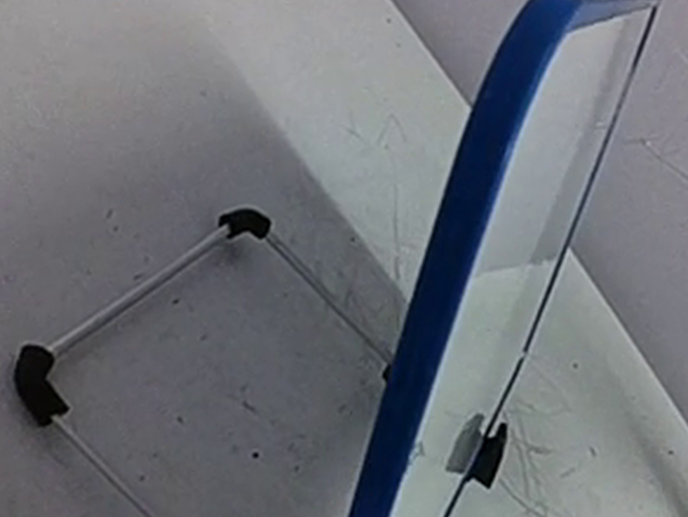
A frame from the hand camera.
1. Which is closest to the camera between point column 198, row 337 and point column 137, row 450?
Should be point column 137, row 450.
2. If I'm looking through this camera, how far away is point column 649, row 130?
Maybe 69.0 cm.
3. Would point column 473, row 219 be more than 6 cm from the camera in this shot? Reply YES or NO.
YES
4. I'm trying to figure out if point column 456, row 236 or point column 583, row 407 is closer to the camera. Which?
The nearer one is point column 456, row 236.
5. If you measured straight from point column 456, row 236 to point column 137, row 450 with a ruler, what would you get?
Just about 19.3 cm.
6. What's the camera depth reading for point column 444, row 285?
Its depth is about 9.5 cm.
